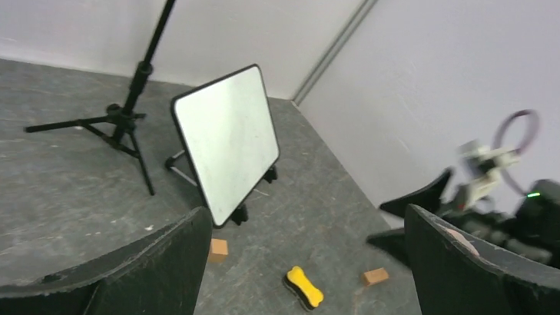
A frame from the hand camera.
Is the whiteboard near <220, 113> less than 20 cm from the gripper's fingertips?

no

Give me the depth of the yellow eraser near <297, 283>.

54.2 cm

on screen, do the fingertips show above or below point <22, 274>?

above

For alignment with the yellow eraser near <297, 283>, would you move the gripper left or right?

left

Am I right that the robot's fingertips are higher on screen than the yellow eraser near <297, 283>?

yes

